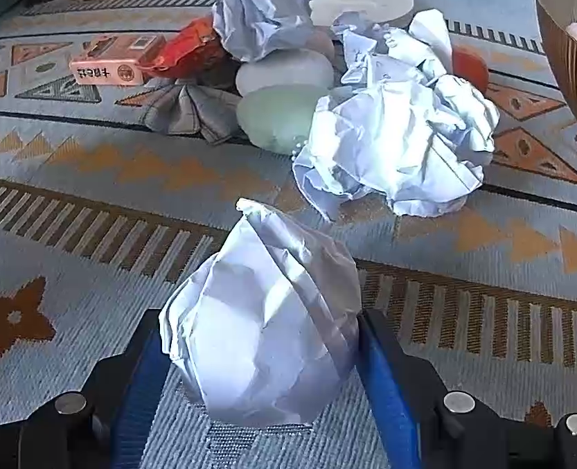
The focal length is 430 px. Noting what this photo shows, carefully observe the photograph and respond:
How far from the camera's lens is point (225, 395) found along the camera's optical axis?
0.091 m

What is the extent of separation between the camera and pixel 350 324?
105 millimetres

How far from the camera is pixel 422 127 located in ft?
0.436

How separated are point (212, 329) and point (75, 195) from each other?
0.130 meters

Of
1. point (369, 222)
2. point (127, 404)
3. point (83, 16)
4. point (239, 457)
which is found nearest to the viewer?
point (127, 404)

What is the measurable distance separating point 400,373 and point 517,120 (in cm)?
20.5

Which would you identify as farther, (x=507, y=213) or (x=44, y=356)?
(x=507, y=213)

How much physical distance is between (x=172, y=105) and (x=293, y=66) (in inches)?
2.69

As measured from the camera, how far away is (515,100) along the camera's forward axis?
239 mm

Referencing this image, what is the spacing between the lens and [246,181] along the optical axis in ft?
0.617

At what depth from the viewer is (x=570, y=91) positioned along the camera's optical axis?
7.06 inches

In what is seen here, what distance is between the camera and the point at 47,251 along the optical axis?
0.162 metres

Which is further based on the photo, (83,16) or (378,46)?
(83,16)

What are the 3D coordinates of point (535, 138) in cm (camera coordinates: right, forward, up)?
(14.5, 21.5, 5.3)

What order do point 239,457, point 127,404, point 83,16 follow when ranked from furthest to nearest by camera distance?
point 83,16 > point 239,457 > point 127,404

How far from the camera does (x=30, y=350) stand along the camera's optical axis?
0.132 meters

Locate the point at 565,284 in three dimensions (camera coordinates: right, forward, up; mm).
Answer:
(117, 153, -23)

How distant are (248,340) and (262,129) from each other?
4.58 inches

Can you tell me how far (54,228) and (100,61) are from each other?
0.126m

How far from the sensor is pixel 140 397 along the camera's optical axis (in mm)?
84

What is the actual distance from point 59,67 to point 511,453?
0.329m

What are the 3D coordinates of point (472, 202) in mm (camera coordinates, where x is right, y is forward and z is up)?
(84, 182, 13)
